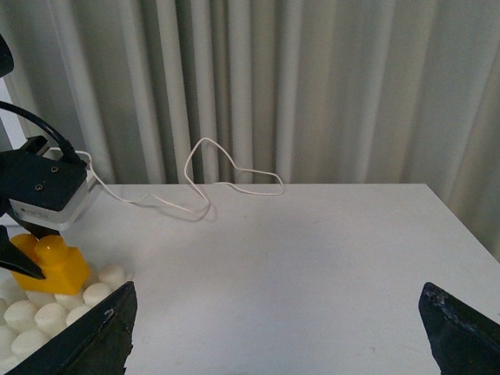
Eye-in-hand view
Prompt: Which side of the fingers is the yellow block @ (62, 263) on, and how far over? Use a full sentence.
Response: Centering the tool tip on the yellow block @ (62, 263) calls for a sideways translation of 17.3 cm to the left.

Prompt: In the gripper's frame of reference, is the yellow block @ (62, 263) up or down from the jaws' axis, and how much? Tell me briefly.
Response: You'd move 12.7 cm down.

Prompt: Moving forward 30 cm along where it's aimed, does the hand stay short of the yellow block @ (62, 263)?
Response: No.

